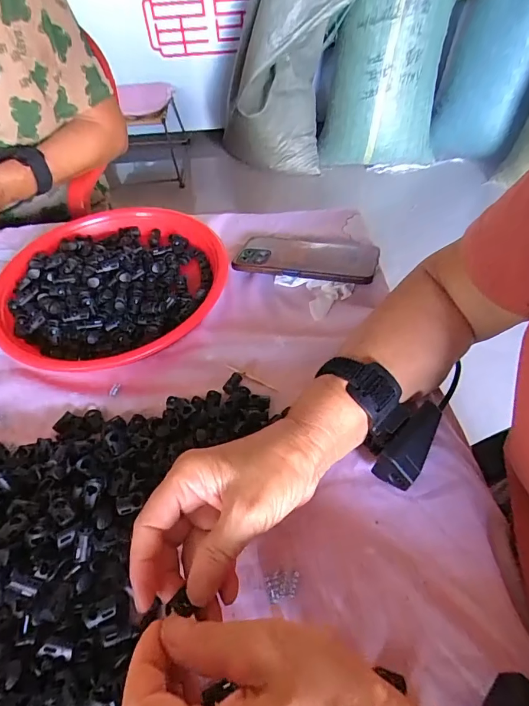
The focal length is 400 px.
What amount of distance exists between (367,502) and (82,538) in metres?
0.203

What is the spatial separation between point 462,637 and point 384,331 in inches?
8.37

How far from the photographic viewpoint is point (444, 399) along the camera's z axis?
1.136 ft

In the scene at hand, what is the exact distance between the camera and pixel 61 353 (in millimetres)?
402

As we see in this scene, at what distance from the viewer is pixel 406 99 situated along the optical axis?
1.358 m

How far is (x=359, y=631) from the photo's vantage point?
257mm

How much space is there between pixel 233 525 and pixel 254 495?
0.066 feet

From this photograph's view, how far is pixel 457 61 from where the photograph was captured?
4.530ft

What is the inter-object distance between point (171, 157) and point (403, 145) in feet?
3.205

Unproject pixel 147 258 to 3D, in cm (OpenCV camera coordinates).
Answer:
(-14.1, -11.4, 48.0)

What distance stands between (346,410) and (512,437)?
132 mm

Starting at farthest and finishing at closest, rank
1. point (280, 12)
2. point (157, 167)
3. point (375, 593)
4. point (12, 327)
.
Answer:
1. point (157, 167)
2. point (280, 12)
3. point (12, 327)
4. point (375, 593)

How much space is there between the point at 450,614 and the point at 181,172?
1.959 m

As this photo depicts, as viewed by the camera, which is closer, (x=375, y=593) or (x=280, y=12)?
(x=375, y=593)

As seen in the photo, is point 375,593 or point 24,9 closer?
point 375,593

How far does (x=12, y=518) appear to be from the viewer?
0.272 meters

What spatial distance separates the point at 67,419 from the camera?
0.353 metres

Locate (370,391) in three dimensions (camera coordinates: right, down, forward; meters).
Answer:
(0.077, 0.028, 0.290)

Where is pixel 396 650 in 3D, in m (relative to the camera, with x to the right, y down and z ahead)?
(0.083, 0.187, 0.250)

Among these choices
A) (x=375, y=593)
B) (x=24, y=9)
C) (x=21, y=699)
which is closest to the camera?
(x=21, y=699)

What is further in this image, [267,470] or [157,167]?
[157,167]

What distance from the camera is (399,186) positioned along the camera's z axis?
1.560 metres

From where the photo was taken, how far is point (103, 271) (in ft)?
1.428
